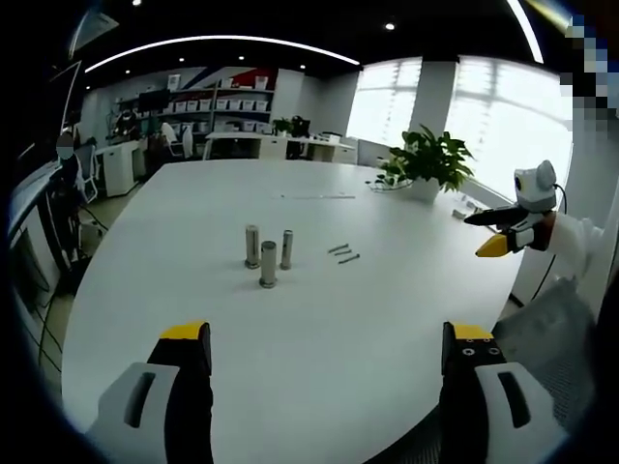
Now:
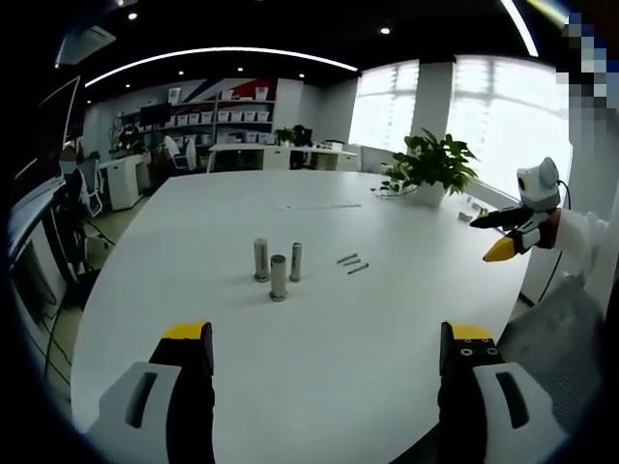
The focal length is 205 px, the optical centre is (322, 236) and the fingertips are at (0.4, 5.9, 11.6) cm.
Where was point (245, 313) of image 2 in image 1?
[235, 300]
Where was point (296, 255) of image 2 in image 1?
[287, 243]
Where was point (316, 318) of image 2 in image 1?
[306, 306]
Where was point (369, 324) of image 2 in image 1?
[359, 314]
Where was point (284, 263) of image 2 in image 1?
[275, 250]
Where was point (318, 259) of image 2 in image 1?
[310, 248]
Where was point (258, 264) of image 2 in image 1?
[249, 250]
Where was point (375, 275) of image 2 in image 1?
[367, 266]
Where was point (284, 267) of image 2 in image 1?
[274, 253]
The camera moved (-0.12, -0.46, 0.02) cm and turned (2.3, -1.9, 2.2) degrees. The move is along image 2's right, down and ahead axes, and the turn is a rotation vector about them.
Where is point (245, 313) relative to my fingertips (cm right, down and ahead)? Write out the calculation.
Same point in image 1: (235, 300)
Lens distortion: small
Corrected for the turn = (235, 300) rotated by (-2.3, 1.9, -2.2) degrees = (244, 311)
Parallax in y = 311 - 313 = -2 px, too small to triangulate
Depth ≈ 23.9 cm
Right of the camera ≈ -10.1 cm
Down from the camera ≈ 10.1 cm
From the fingertips = (right, down, depth) - fingertips = (-10.1, 10.1, 23.9) - (0.4, 5.9, 11.6) = (-10.5, 4.2, 12.3) cm
Between the fingers? no
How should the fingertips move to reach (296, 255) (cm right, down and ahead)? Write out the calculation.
Same point in image 1: (287, 243)
Lens distortion: small
Corrected for the turn = (287, 243) rotated by (-2.3, 1.9, -2.2) degrees = (294, 252)
Parallax in y = 252 - 255 = -3 px, too small to triangulate
Depth ≈ 29.0 cm
Right of the camera = (x - centre x) * depth / focal length = (296 - 322) * 29.0 / 205 = -3.7 cm
Down from the camera = (y - centre y) * depth / focal length = (255 - 236) * 29.0 / 205 = 2.7 cm
From the fingertips = (right, down, depth) - fingertips = (-3.7, 2.7, 29.0) - (0.4, 5.9, 11.6) = (-4.1, -3.2, 17.4) cm
Between the fingers? no
